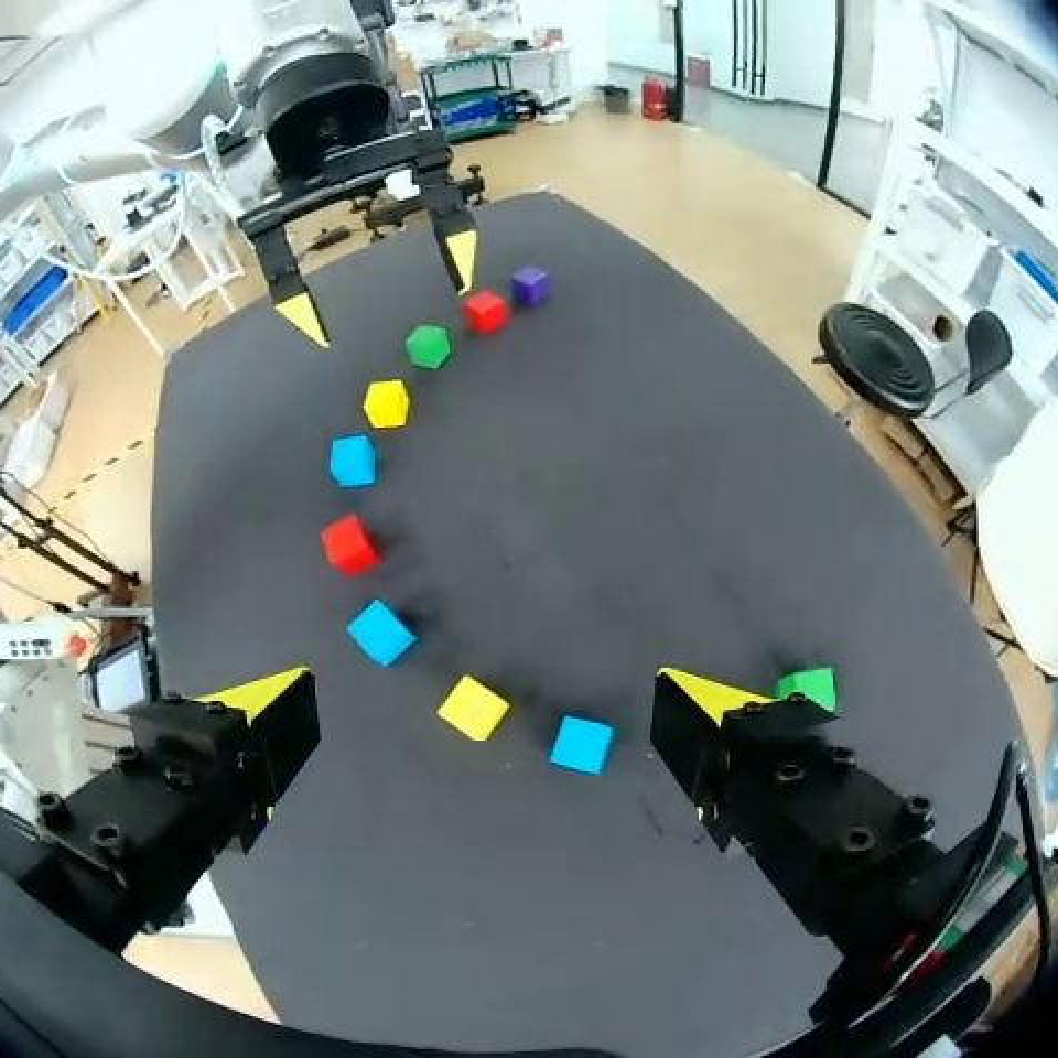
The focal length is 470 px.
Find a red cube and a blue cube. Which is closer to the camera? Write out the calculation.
Red cube: at (351, 552), depth ≈ 32.9 cm
Blue cube: at (378, 629), depth ≈ 29.7 cm
Comparison: 29.7 < 32.9
Closer: blue cube
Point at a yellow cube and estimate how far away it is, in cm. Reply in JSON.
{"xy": [474, 710], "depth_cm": 26.2}
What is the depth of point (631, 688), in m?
0.284
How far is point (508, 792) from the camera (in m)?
0.261
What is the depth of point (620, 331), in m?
0.445
